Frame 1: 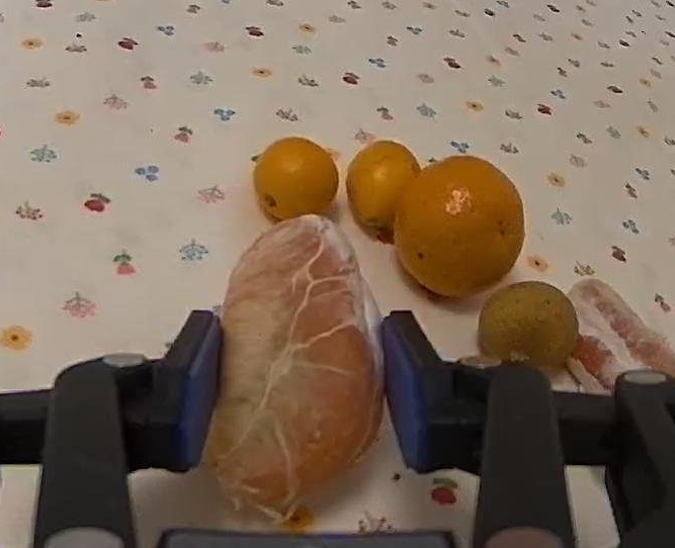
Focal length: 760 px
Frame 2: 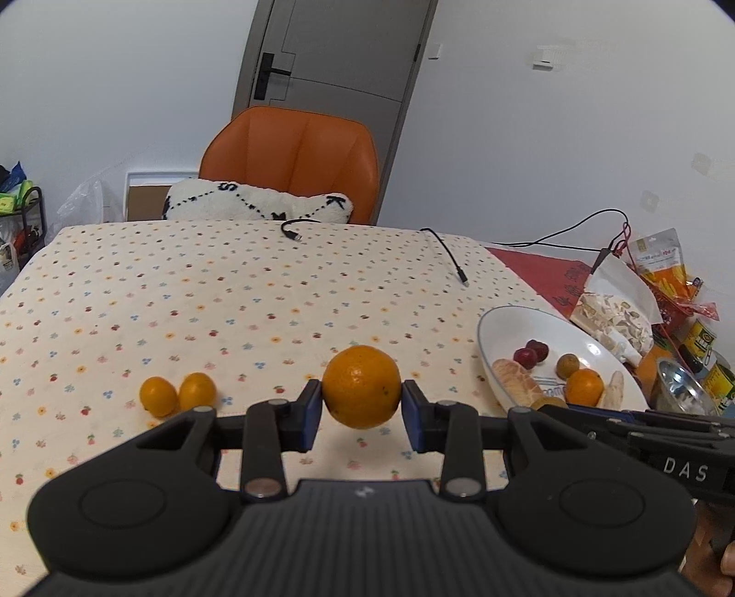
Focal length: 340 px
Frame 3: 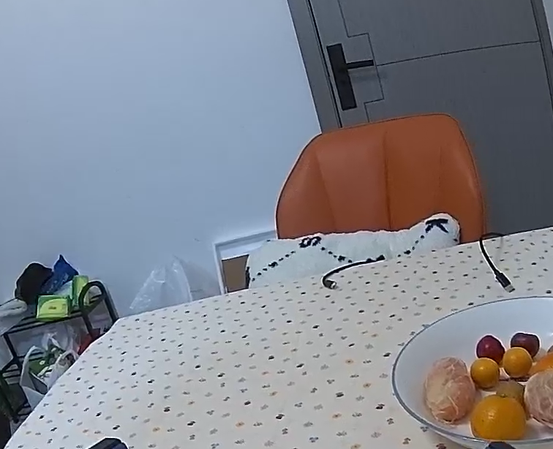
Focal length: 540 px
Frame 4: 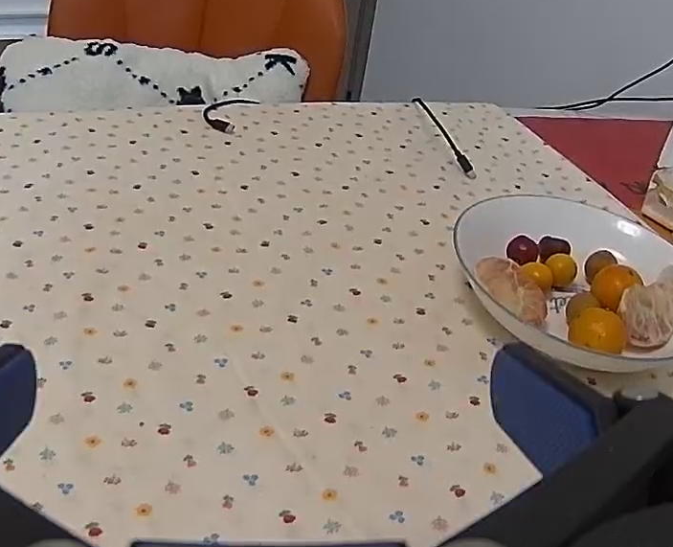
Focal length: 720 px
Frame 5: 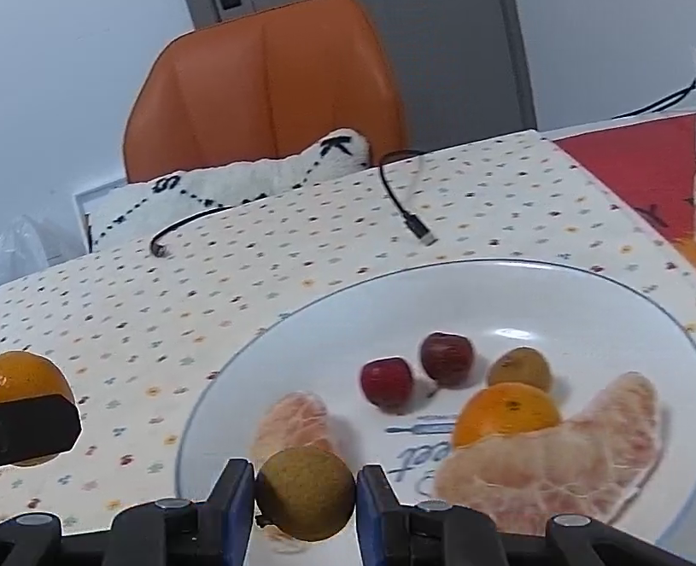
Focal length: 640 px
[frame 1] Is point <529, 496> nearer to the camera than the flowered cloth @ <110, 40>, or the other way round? point <529, 496>
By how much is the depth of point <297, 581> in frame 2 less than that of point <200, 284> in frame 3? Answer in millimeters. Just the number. 1958
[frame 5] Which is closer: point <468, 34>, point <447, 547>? point <447, 547>
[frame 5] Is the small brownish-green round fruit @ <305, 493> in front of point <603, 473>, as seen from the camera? Yes
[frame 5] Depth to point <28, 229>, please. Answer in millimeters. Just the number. 1601
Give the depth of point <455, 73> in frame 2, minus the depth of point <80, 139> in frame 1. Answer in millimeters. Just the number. 1042
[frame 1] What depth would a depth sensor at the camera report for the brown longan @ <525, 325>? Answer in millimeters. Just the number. 200
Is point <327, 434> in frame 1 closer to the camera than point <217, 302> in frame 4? Yes
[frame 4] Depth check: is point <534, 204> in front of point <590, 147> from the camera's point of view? Yes
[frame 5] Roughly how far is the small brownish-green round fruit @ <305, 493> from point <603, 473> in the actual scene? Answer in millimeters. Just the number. 122
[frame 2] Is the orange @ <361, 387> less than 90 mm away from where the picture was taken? No
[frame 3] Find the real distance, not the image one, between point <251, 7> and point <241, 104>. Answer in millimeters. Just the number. 362
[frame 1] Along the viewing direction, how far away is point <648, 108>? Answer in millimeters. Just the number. 350
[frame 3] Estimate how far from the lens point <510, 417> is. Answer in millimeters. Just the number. 316
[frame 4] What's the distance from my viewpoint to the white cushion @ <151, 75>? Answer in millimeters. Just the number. 1002
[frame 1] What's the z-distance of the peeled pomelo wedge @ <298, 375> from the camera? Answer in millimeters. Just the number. 145
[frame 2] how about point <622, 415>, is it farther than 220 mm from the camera No
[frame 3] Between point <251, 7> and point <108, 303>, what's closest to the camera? point <251, 7>
